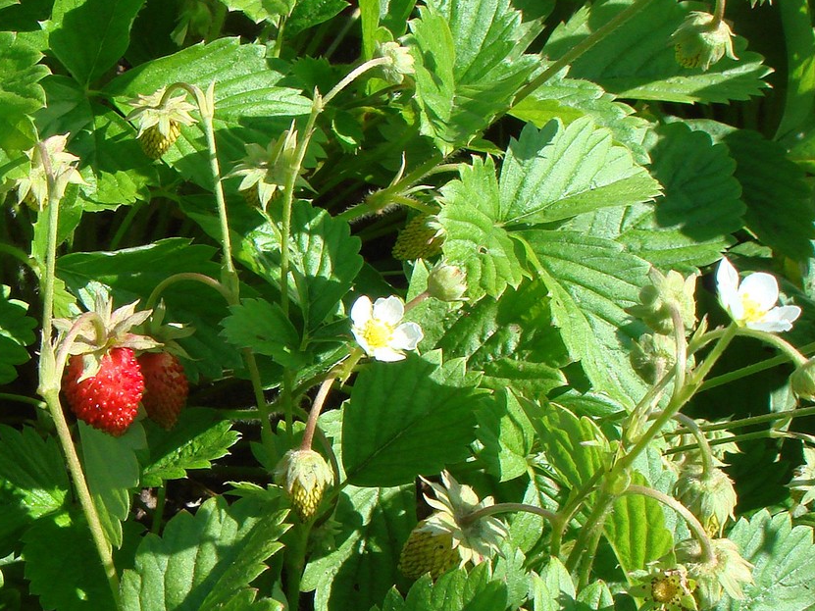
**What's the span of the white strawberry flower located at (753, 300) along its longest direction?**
Approx. 0.6 in.

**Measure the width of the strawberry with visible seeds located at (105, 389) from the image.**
Approx. 0.6 in.

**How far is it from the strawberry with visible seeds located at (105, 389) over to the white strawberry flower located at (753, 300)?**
Approx. 4.7 in.

